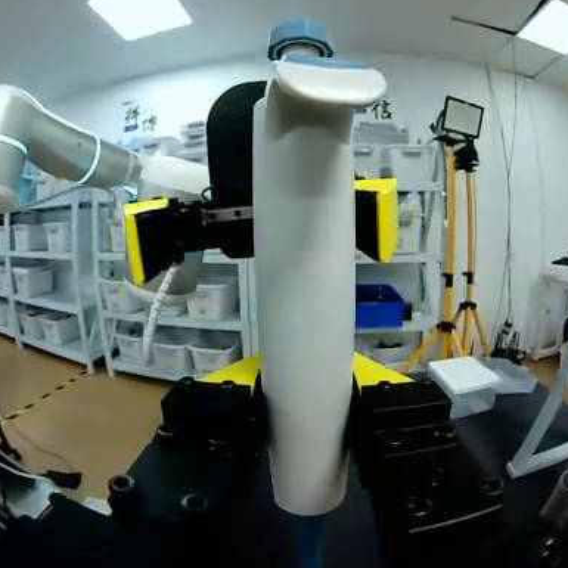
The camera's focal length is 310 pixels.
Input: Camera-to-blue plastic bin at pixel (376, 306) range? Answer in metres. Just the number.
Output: 1.674
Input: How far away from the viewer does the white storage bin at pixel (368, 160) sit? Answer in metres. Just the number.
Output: 1.781
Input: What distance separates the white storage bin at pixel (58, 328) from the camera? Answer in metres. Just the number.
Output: 1.976
